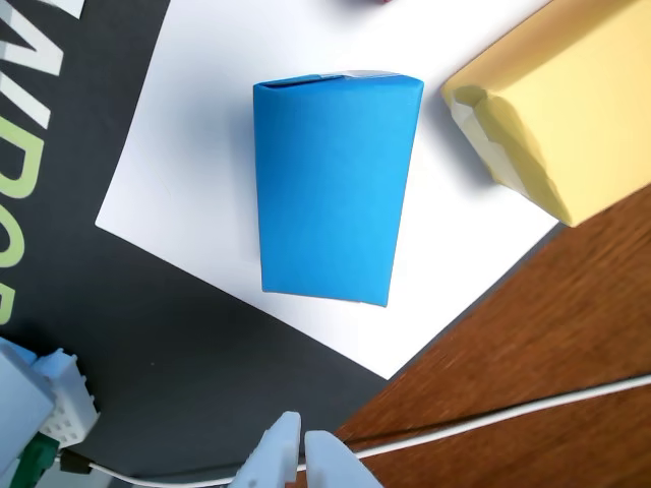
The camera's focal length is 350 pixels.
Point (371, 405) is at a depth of 23.3 centimeters.
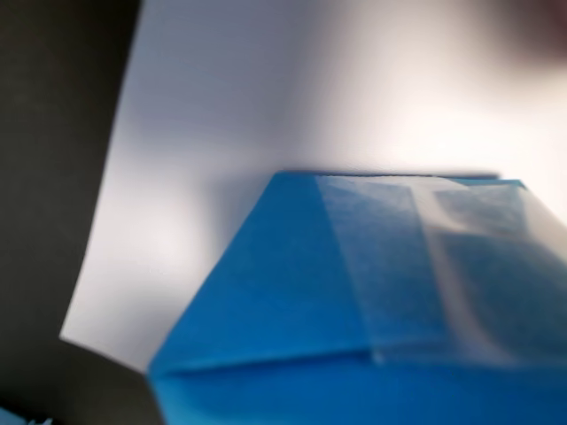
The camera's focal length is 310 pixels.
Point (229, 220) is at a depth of 10.6 centimeters.
